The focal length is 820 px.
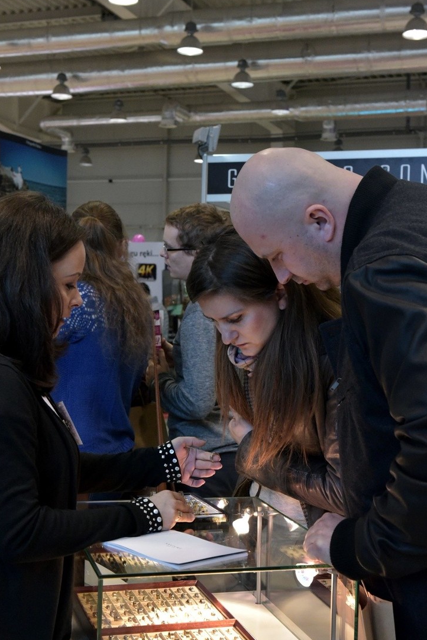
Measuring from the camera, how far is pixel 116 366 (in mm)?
2620

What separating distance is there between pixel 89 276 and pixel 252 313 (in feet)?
3.03

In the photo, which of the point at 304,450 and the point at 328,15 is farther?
the point at 328,15

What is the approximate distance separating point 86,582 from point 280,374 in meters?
0.59

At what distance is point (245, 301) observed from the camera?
6.13 feet

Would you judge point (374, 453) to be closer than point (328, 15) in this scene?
Yes

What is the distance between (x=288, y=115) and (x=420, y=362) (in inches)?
445

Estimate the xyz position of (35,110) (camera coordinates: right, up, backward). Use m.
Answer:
(-3.33, 3.92, -15.47)

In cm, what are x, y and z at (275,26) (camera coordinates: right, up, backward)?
(61, 287, -806)

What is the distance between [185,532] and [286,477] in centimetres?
33

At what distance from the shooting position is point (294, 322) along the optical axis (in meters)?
1.83

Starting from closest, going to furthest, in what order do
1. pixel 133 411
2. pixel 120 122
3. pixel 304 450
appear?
pixel 304 450 < pixel 133 411 < pixel 120 122

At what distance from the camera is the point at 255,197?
1.37m

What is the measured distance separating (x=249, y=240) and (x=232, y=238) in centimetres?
49

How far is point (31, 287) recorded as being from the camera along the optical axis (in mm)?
1435

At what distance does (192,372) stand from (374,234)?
165 cm

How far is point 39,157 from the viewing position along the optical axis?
8115 mm

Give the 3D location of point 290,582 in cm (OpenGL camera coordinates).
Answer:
(13, -45, -139)

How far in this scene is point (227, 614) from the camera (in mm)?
1427

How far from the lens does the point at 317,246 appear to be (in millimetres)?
1358

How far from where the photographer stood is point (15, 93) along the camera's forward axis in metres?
11.0

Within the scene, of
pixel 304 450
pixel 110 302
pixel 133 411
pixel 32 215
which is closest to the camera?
pixel 32 215

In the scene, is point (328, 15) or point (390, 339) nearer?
point (390, 339)
